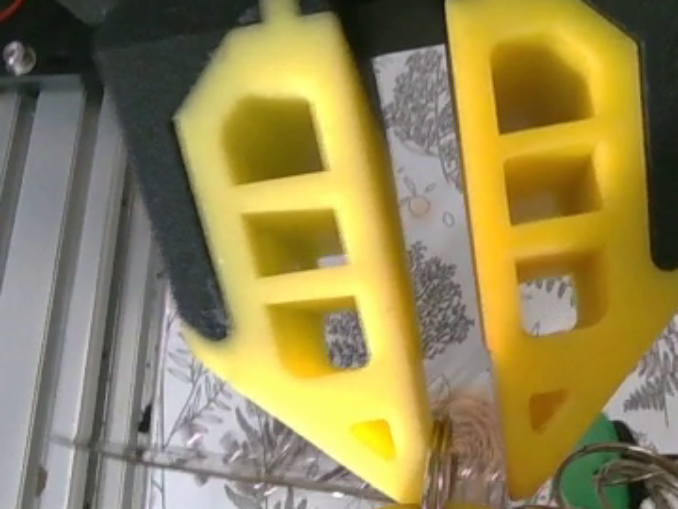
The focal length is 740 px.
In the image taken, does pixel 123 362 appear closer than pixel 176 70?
No

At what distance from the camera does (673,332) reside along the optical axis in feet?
0.88

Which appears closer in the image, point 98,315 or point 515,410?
point 515,410

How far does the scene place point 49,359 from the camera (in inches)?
11.72

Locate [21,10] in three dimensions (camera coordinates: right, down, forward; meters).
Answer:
(-0.144, -0.112, 0.353)

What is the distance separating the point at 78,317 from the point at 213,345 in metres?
0.23

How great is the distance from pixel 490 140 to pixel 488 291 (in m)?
0.02

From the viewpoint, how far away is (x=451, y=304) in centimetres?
28.5

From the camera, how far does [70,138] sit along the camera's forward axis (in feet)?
1.10

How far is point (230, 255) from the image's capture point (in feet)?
0.29

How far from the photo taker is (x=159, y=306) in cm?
30.4

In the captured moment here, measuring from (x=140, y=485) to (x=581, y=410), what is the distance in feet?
0.72

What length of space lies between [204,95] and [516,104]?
3.8cm

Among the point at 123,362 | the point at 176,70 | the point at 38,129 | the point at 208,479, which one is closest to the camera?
the point at 176,70

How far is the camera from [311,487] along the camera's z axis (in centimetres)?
26.5

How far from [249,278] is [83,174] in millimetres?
262

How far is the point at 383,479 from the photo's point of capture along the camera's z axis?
0.09 m

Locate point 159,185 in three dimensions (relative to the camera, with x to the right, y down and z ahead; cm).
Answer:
(-2.1, -0.8, 8.8)

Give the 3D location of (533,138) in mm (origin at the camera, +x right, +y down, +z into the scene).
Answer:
(22, -13, 81)

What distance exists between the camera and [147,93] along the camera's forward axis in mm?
85

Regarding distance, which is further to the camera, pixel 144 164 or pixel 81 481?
pixel 81 481

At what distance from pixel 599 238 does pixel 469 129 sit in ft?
0.07

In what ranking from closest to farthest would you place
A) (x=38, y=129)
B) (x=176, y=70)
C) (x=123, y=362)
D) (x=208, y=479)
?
(x=176, y=70) → (x=208, y=479) → (x=123, y=362) → (x=38, y=129)
